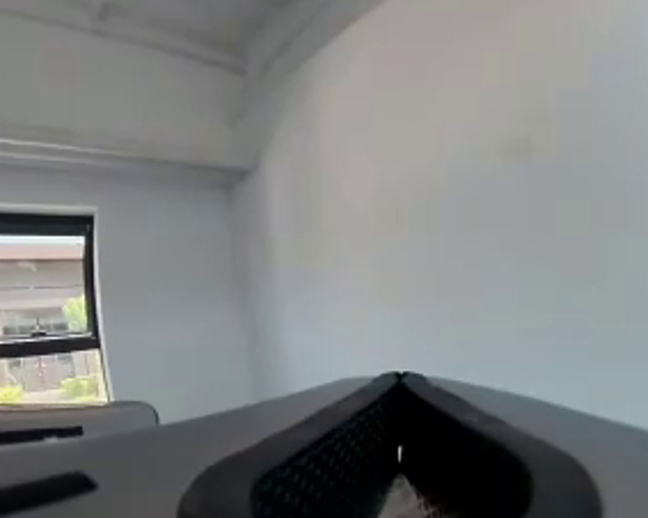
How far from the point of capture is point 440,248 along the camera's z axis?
1.37 meters

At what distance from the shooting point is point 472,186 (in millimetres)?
1229

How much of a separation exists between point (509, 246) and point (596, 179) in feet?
1.30

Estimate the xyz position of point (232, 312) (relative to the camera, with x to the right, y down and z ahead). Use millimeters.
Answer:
(-704, 415, 2714)

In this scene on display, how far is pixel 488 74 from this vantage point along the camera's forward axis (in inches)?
43.76

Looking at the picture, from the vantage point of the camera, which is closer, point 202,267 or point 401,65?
point 401,65

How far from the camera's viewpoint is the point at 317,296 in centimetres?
202.3

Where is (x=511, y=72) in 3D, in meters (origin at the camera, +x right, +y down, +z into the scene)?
(0.689, -0.701, 1.040)

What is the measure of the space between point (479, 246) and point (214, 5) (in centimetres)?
258.7

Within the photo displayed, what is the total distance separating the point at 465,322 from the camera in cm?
131.6

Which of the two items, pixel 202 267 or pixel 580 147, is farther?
pixel 202 267

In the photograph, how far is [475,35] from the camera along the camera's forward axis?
112.8 centimetres

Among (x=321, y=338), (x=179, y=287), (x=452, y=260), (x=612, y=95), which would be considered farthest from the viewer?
(x=179, y=287)

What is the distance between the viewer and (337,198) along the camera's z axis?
1.83 meters

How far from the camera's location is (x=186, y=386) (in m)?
2.43

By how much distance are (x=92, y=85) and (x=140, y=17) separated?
2.155ft

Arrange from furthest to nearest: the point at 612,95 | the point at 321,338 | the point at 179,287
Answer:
the point at 179,287 → the point at 321,338 → the point at 612,95

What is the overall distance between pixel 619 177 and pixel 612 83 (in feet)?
1.07

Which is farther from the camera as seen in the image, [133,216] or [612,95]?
[133,216]

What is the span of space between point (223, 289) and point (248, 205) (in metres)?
0.68

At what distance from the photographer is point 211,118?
2.65 m

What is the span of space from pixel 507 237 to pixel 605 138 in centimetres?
50.0

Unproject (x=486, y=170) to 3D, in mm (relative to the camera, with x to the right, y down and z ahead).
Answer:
(613, -330, 1176)
